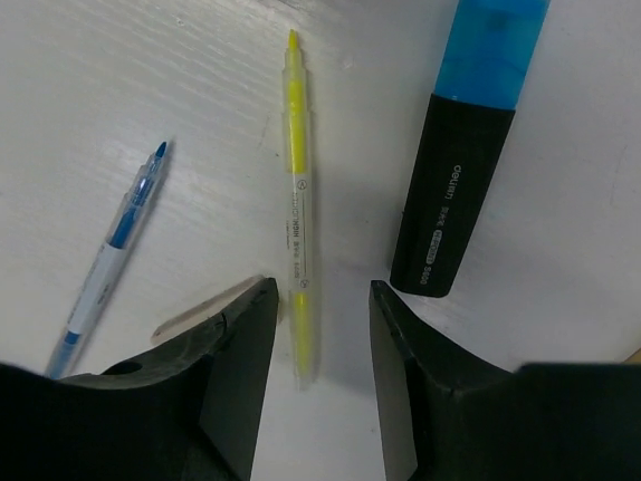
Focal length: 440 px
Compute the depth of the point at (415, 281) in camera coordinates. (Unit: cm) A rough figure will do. 16 cm
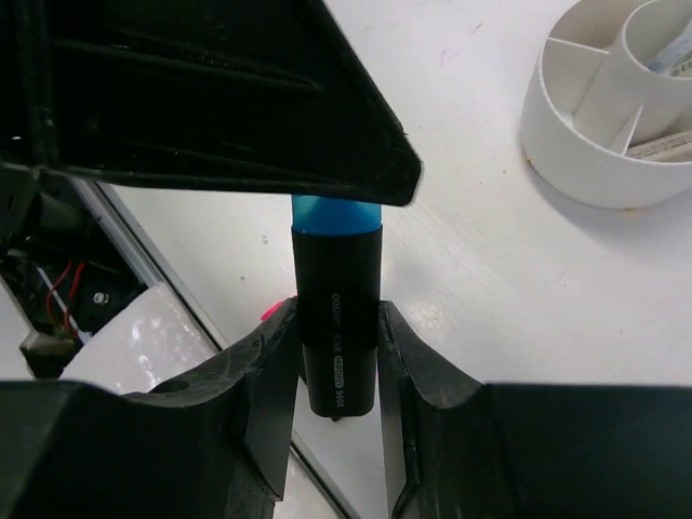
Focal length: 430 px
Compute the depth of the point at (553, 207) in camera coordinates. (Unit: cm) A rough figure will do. 36 cm
